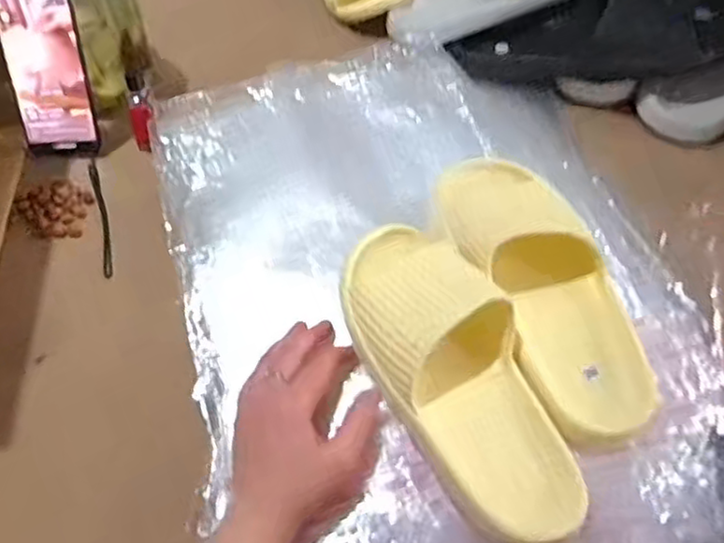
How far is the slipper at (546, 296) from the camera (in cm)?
51.9
